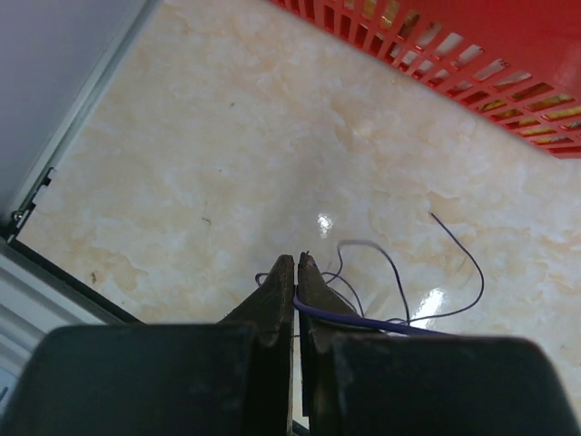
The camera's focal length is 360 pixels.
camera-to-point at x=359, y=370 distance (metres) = 0.031
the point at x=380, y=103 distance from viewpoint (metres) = 0.327
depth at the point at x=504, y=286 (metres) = 0.327
